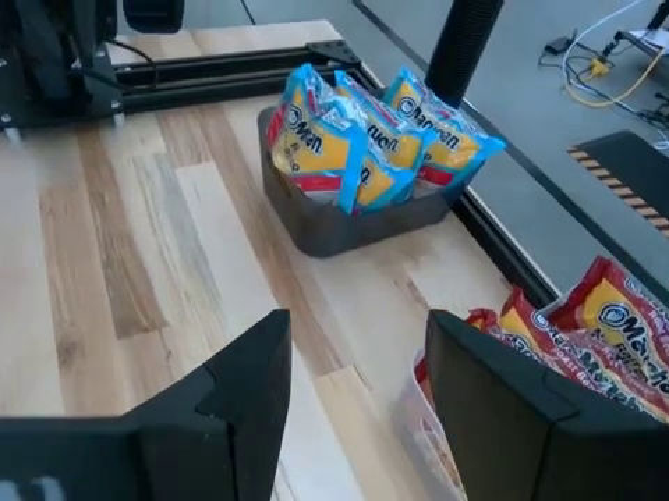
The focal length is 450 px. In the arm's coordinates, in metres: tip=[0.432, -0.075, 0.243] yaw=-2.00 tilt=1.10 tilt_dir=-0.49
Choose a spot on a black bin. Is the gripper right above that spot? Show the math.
Black bin: pixel (340, 226)
Going straight down, the gripper lands: below the picture
Offset right in the picture ≈ 0.028 m
Offset up in the picture ≈ 0.224 m
Picture right, in the arm's axes = (cos(yaw), sin(yaw)) = (cos(-2.00), sin(-2.00)) = (-0.416, -0.909)
Picture up, in the arm's axes = (-sin(yaw), cos(yaw)) = (0.909, -0.416)
Move = offset right × picture right + offset up × picture up = 0.028 × (-0.416, -0.909) + 0.224 × (0.909, -0.416) = (0.192, -0.119) m
Goal = tip + move = (0.432, -0.075) + (0.192, -0.119) = (0.624, -0.194) m
Length of the move = √(0.192² + (-0.119)²) = 0.226 m
Lined up (within 0.02 m)? 0.226 ≥ 0.02, so no
